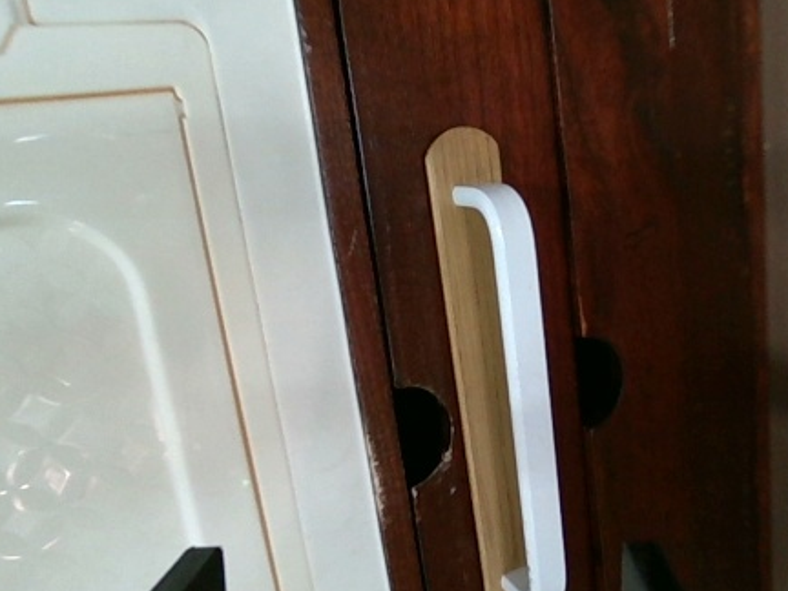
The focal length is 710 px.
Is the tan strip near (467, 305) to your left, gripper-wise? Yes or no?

No.

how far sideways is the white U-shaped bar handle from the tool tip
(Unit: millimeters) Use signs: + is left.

-31

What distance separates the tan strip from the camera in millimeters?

264

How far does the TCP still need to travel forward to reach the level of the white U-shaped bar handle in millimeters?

88

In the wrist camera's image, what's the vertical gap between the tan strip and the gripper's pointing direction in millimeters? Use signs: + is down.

-32

